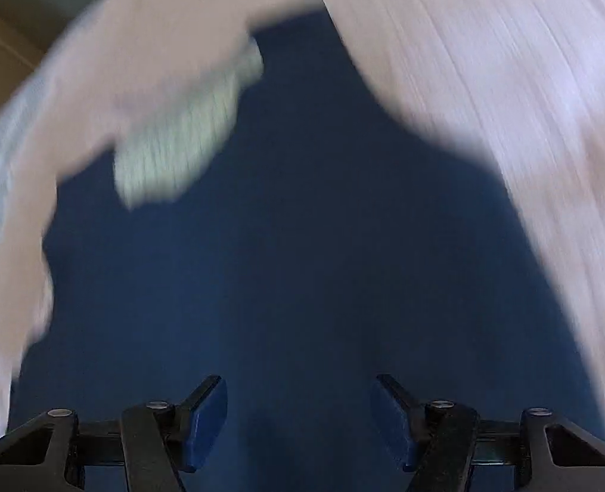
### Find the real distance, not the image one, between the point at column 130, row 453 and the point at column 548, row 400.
~13.9 centimeters

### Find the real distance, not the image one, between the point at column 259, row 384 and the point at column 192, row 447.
~9.1 centimeters

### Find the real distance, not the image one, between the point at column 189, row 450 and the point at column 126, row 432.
~1.7 centimeters

